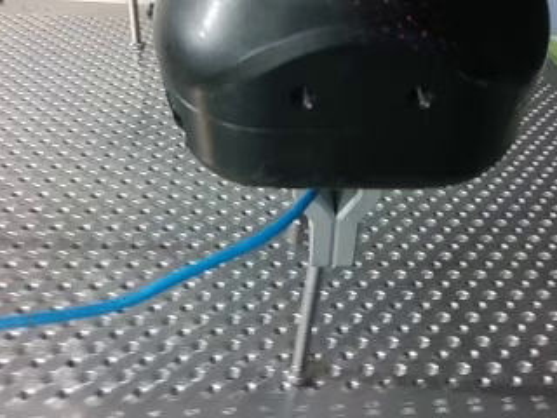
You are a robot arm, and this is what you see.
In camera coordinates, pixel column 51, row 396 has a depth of 0.288 metres.
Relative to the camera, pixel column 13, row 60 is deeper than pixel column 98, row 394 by 0.326 metres.
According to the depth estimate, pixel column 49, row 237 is 0.387 metres from the camera.
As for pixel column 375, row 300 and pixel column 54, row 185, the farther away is pixel column 54, row 185.
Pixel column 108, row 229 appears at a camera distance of 0.402 metres.
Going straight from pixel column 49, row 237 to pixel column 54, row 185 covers 0.066 metres.
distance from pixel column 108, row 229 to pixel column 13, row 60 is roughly 0.332 metres
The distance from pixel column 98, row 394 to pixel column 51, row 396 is 0.024 metres.
